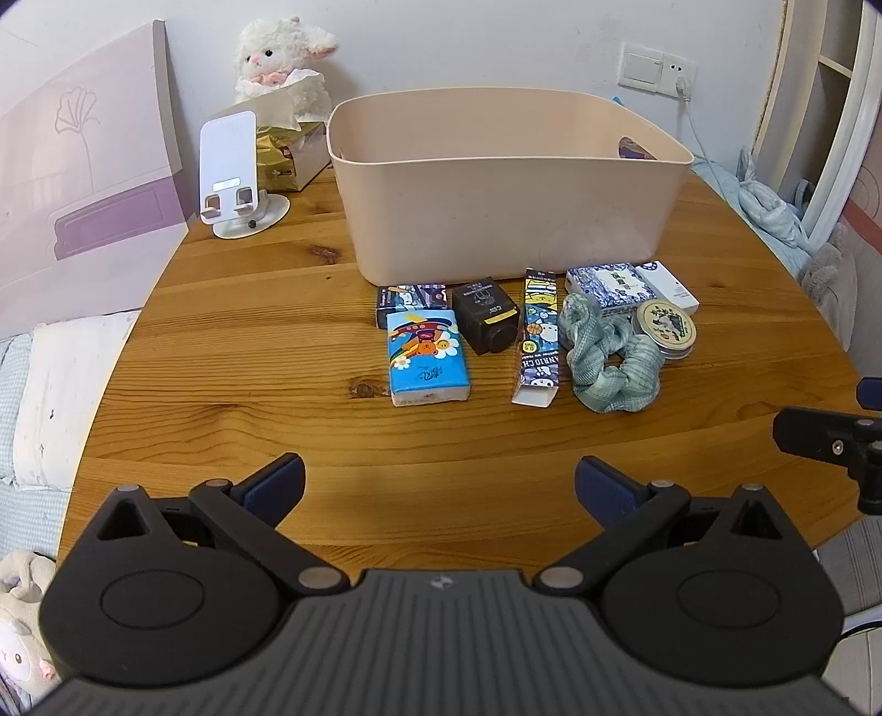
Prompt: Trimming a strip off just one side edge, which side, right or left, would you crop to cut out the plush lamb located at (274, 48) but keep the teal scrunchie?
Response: left

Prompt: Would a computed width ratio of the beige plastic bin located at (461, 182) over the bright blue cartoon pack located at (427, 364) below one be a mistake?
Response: yes

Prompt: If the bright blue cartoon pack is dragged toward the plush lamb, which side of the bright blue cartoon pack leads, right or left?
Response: left

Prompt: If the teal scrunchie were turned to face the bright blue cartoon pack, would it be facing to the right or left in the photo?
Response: left

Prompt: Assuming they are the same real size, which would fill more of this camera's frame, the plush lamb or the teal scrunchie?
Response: the teal scrunchie

